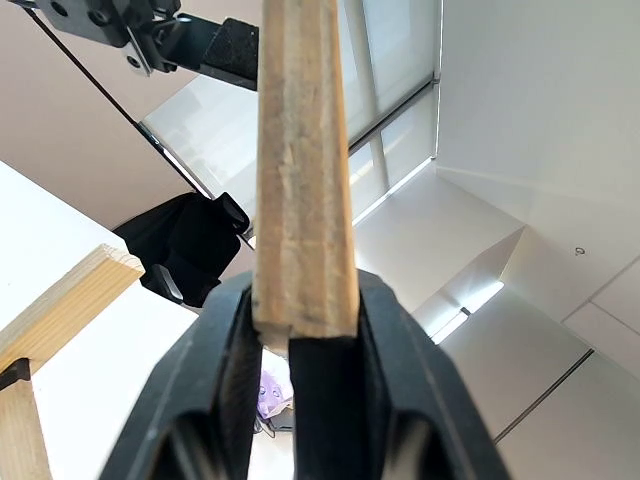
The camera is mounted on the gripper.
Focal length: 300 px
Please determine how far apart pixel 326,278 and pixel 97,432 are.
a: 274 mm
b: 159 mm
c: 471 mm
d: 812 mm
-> c
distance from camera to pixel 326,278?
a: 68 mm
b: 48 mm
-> a
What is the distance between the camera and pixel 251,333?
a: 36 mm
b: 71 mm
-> b
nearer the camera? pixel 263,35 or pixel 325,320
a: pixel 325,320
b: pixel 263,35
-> a
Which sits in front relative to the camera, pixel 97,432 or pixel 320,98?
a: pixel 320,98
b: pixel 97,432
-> a
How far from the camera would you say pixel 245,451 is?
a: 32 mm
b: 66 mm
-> b
